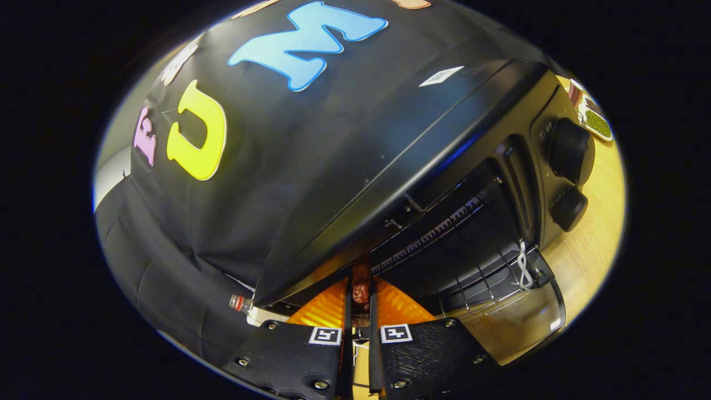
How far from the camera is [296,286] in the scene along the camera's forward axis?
4.17 inches

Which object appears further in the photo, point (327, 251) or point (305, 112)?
point (305, 112)

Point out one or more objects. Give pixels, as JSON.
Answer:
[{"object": "black electric oven", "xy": [422, 144]}]

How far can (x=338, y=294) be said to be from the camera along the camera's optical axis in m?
0.106

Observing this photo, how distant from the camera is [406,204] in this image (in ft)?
0.237

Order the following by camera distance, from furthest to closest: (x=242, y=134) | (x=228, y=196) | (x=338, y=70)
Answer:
1. (x=228, y=196)
2. (x=242, y=134)
3. (x=338, y=70)

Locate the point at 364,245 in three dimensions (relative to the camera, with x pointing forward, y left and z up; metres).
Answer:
(0.084, -0.003, -0.023)

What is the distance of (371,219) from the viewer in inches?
3.05

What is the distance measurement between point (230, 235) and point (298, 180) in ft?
1.204

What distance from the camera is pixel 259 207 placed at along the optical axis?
47.3cm

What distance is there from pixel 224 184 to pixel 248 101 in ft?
0.921

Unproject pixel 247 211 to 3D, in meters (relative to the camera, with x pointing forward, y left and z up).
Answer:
(0.479, 0.342, -0.026)

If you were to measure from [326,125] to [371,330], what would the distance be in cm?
38.9

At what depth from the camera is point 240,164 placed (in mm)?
391

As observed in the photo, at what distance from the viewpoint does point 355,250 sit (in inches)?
3.40

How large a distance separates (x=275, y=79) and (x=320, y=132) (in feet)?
0.619

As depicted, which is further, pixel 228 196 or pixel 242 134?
pixel 228 196

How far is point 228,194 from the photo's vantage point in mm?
443
